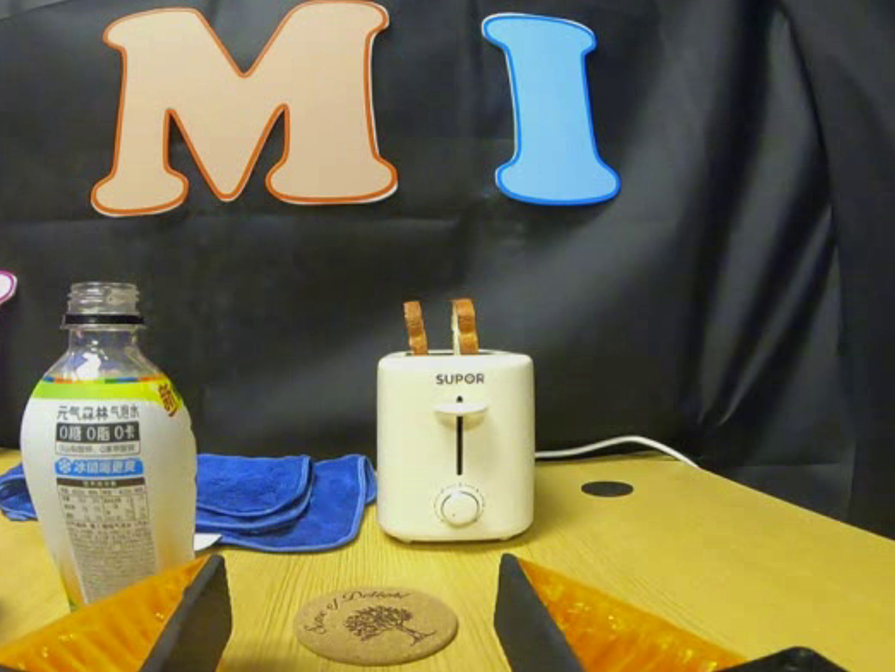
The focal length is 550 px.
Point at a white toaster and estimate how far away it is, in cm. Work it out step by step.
Position in the image: (453, 398)
Edges: (378, 445), (534, 445)
Size in pixels = 534 - 378 = 156 px
Actual size ≈ 12.2 cm
Depth = focal length * actual size / size in pixels = 550 * 12.2 / 156 = 43.0 cm
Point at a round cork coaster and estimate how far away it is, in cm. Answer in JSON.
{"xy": [369, 626], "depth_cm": 27.8}
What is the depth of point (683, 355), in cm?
63.3
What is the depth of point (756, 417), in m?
0.614
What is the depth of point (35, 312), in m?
0.650
